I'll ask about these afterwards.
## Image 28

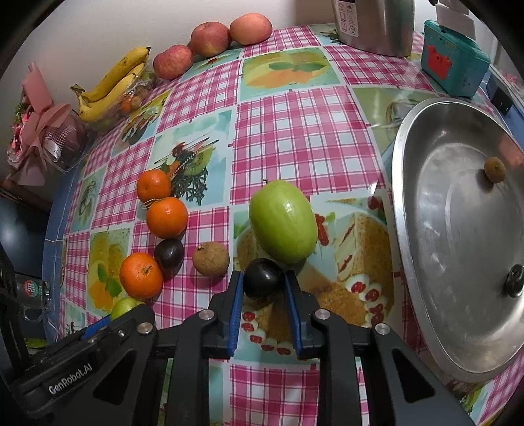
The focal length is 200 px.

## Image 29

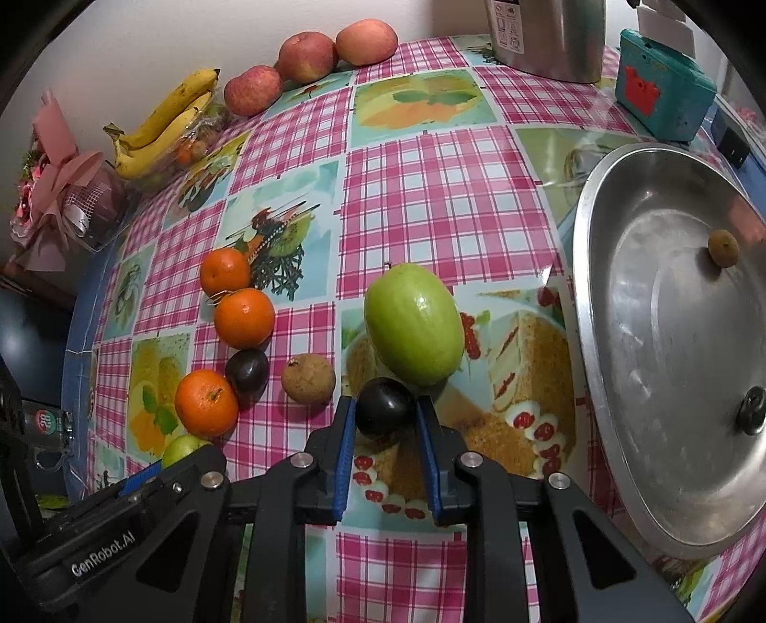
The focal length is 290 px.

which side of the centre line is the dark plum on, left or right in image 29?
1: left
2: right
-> 1
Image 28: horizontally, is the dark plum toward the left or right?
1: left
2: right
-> 1
